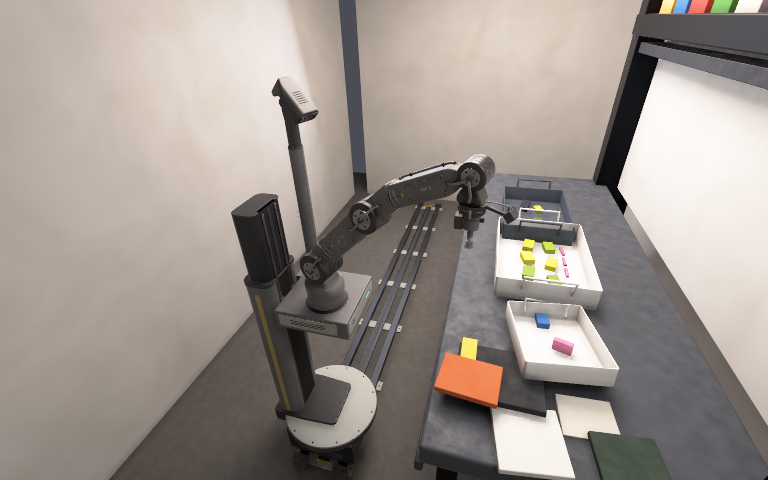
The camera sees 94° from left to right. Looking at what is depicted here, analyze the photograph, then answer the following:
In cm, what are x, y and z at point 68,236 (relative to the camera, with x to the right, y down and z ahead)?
(-123.1, -1.4, 141.1)

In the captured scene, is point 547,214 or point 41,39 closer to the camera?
point 41,39

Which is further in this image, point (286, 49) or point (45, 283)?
point (286, 49)

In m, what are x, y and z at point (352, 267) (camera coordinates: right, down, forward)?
(-0.270, 0.235, 3.097)

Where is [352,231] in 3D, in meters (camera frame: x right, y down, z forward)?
(-0.094, -0.025, 1.084)

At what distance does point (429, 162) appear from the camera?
3998mm

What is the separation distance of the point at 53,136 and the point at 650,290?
7.793 ft

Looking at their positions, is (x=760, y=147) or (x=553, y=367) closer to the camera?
(x=553, y=367)

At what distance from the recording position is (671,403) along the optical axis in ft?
3.446

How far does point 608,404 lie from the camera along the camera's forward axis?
3.432 ft

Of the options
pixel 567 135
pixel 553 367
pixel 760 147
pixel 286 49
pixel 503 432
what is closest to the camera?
pixel 503 432

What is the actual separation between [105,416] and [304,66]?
264.4 centimetres

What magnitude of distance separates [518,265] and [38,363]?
196.5 centimetres

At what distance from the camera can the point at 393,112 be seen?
3830 millimetres

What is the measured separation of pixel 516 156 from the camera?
3.705m

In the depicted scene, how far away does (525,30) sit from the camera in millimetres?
3147

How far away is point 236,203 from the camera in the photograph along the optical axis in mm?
2340

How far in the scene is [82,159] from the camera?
142.7 cm

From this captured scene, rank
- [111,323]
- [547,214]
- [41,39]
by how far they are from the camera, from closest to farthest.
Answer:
[41,39] → [111,323] → [547,214]

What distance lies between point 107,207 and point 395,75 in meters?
2.890

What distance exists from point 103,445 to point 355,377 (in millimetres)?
1178

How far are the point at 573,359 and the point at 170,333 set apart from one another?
1.931 m

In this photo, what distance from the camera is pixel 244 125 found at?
7.631 feet
